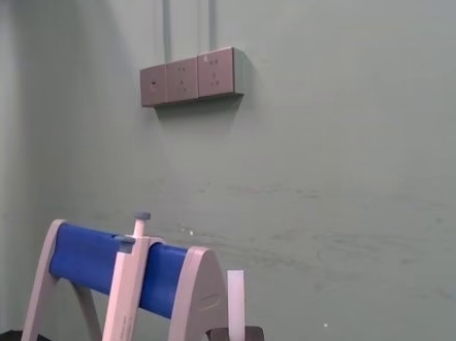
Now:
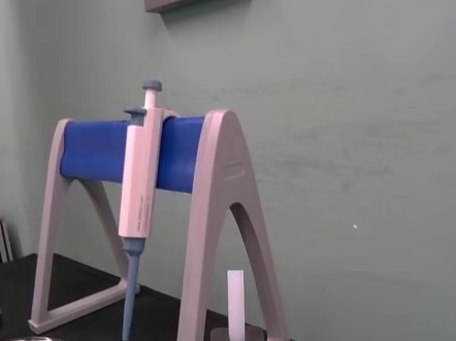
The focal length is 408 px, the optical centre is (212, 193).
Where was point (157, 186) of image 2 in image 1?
[140, 306]
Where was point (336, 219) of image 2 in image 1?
[308, 317]
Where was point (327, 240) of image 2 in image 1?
[299, 336]
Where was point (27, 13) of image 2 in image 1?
[29, 89]
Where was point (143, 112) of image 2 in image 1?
[132, 241]
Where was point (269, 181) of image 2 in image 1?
[247, 274]
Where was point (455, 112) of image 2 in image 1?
[415, 231]
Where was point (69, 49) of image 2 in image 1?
[66, 127]
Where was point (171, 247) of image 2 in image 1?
[149, 327]
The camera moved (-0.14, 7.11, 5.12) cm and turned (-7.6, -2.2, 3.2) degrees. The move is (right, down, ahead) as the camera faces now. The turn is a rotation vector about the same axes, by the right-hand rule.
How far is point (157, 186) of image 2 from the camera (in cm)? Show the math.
In image 1: (140, 306)
Lens distortion: small
With the camera's turn undone = (140, 306) rotated by (7.6, 2.2, -3.2) degrees = (163, 252)
Parallax in y = 252 - 186 = 66 px
Pixels from centre = 252 - 193 = 59 px
Depth = (focal length · move down - pixels from centre · move ahead) / parallax = (408 · 7.11 - 59 · 5.12) / 66 = (2900.88 - 302.08) / 66 = 2598.8 / 66 = 39.4 cm
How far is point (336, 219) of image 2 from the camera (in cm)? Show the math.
In image 1: (308, 317)
Lens distortion: small
With the camera's turn undone = (308, 317) rotated by (7.6, 2.2, -3.2) degrees = (327, 255)
Parallax in y = 255 - 219 = 36 px
Pixels from centre = 255 - 193 = 62 px
Depth = (focal length · move down - pixels from centre · move ahead) / parallax = (408 · 7.11 - 62 · 5.12) / 36 = (2900.88 - 317.44) / 36 = 2583.44 / 36 = 71.8 cm
